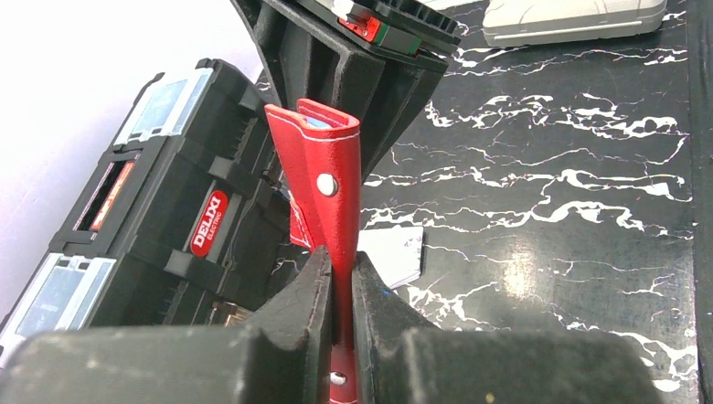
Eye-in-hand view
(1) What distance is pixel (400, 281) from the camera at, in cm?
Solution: 45.1 cm
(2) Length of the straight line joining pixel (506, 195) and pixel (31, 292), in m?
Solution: 0.534 m
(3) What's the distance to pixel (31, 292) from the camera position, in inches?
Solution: 16.3 in
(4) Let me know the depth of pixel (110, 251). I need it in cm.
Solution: 38.6 cm
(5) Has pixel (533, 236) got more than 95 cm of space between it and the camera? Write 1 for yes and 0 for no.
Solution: 0
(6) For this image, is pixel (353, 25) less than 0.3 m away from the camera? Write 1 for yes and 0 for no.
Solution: 1
